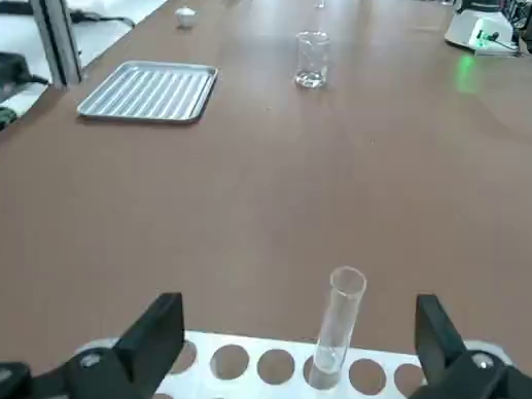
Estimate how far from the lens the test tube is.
209 millimeters
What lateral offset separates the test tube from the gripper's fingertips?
right: 15 millimeters
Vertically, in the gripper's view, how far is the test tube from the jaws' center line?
down: 37 millimeters
